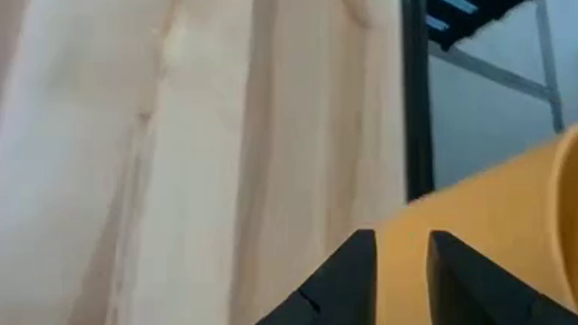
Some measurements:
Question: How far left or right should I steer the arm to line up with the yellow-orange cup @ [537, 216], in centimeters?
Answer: right 3.8 centimeters

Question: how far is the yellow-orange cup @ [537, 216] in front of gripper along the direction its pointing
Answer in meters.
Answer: 0.028 meters

